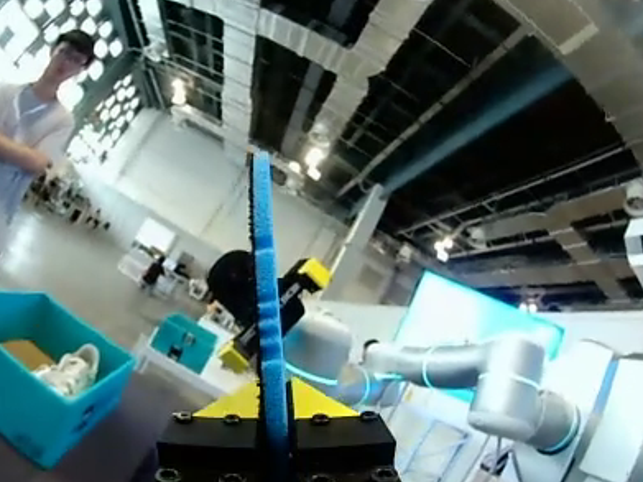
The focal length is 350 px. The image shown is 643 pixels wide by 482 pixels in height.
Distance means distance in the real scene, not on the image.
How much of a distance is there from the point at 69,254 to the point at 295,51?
4.45m

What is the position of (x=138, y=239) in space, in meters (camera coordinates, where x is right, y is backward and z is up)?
(-3.450, -5.969, 0.040)

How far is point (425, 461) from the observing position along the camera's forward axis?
2917 mm

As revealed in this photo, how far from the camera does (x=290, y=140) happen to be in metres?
6.83

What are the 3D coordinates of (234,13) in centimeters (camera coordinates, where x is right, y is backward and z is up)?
(-105.4, -375.1, 298.5)

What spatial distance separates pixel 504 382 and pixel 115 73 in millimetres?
7547

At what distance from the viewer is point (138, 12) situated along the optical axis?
4.42 meters

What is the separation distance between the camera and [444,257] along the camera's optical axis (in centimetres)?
696.0

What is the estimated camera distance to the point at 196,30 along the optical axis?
466.9 cm

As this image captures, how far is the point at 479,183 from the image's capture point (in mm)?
5008

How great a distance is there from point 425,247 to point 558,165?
3.87 metres

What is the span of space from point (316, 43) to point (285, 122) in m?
2.78

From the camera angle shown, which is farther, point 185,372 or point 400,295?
point 400,295

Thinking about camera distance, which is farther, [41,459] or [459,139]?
[459,139]

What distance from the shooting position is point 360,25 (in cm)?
356.9

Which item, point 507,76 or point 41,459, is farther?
point 507,76

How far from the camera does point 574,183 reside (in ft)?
12.07
